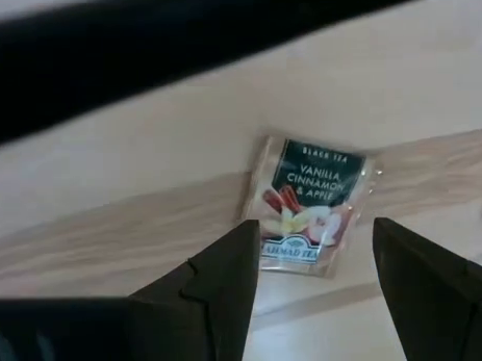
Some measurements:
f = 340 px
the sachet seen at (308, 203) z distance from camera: 17.9 cm
